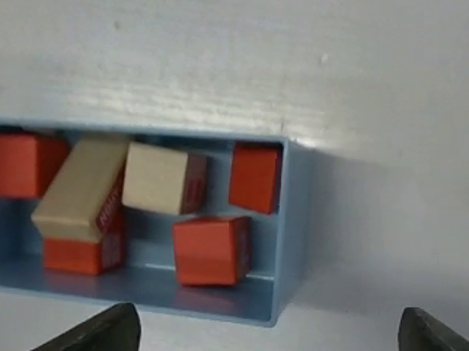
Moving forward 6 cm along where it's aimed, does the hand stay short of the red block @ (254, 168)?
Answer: Yep.
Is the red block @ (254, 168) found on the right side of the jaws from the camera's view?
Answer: Nope.
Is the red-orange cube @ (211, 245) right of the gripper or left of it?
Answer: Left.
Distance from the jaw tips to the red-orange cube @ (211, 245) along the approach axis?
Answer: About 0.090 m.
